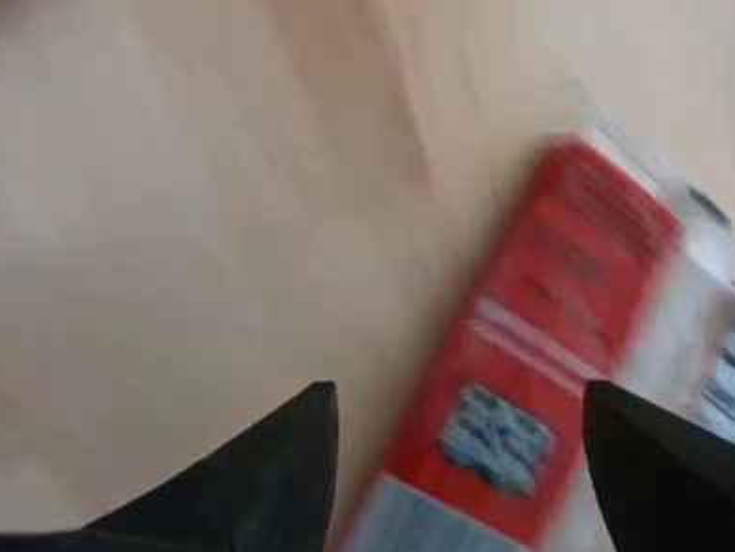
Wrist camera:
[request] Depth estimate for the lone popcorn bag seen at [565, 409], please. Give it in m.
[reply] 0.127
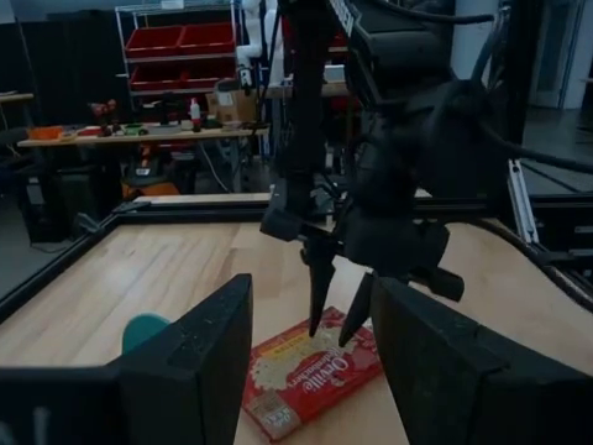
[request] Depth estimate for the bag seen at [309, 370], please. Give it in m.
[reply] 0.386
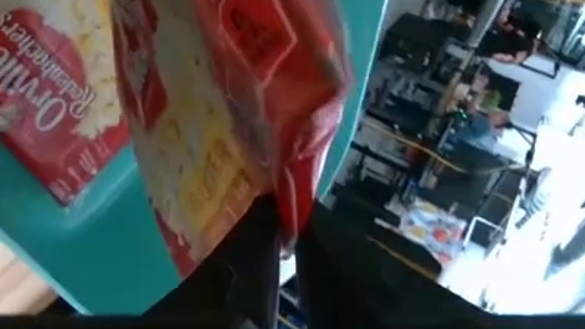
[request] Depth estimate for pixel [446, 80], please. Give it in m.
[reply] 4.952
